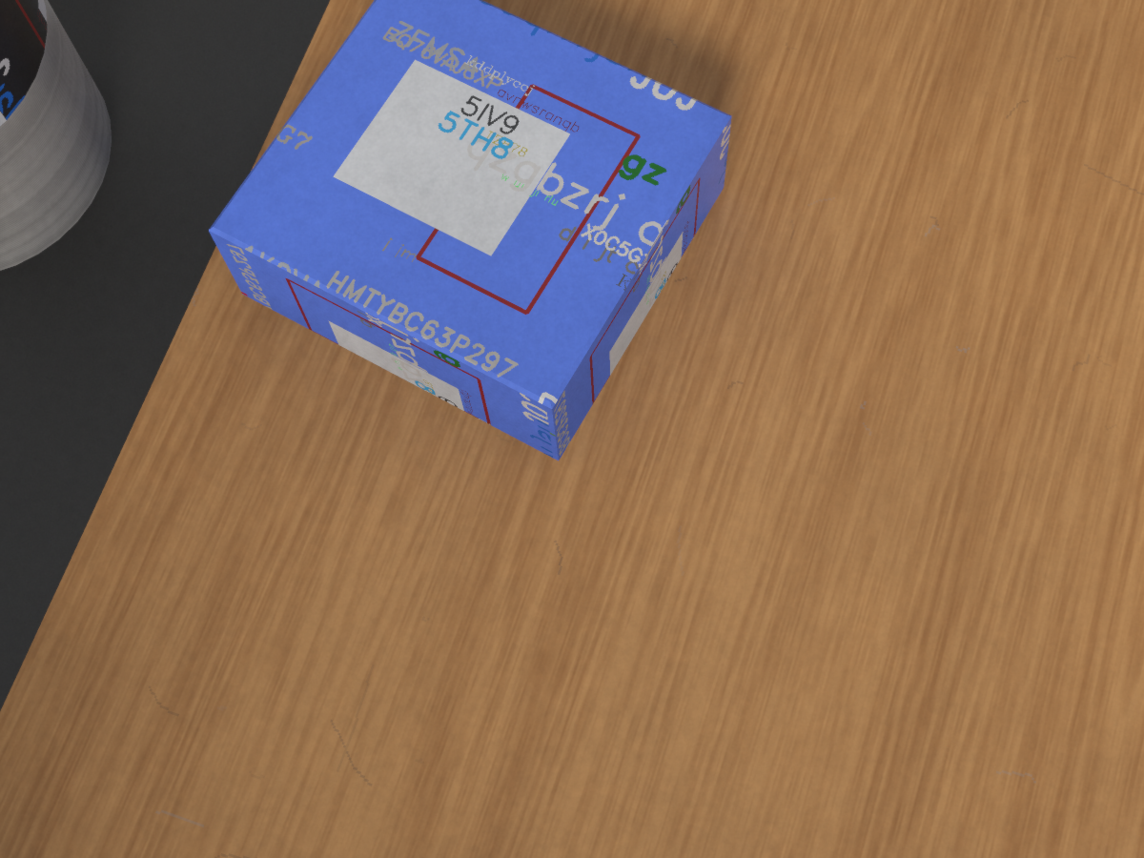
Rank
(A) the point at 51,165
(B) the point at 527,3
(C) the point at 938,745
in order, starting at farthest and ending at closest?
(B) the point at 527,3 > (A) the point at 51,165 > (C) the point at 938,745

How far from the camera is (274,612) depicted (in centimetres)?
29.6

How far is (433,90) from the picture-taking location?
0.302 metres

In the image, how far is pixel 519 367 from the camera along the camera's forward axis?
28.1 centimetres

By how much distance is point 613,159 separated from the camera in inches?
11.62

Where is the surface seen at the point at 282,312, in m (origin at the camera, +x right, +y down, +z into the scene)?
(-0.058, -0.024, 0.315)

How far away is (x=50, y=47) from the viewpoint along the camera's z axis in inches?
11.82

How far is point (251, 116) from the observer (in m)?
0.337

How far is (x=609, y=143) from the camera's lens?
0.296 meters

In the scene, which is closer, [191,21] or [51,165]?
[51,165]

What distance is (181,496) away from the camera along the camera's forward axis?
12.02 inches

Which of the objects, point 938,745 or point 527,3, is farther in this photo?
point 527,3

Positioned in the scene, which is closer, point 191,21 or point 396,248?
point 396,248

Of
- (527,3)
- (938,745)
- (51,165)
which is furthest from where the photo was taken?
(527,3)

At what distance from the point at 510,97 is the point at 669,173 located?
1.37 inches

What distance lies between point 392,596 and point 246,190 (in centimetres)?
8.2

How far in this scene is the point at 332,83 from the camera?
0.303m

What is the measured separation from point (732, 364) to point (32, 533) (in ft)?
0.464

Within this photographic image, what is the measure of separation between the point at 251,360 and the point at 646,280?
0.269 feet

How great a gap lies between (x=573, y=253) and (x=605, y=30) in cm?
7.5

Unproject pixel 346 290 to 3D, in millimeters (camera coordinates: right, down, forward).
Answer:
(-42, -26, 287)

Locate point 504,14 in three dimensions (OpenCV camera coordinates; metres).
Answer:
(-0.013, -0.082, 0.307)
